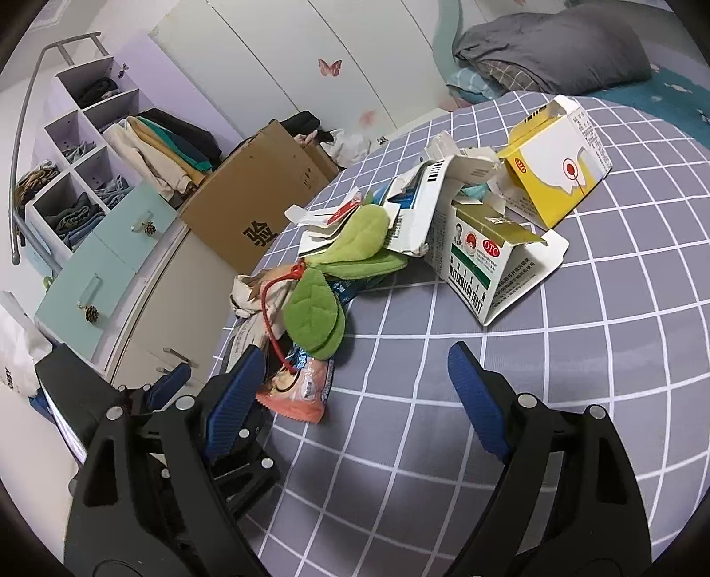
[request] What is the depth value of the spot at pixel (x=508, y=172)? A rough figure will do. Spell it out.
[reply] Fifteen centimetres.
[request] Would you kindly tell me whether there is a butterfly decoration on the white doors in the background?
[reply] Yes, there is a reddish butterfly decoration on the white doors.
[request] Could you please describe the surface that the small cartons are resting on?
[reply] They are resting on a grey cloth-like surface with a white grid pattern.
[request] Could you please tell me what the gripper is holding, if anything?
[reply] The gripper doesn't appear to be holding anything, as its jaws are open with nothing clearly gripped between them.
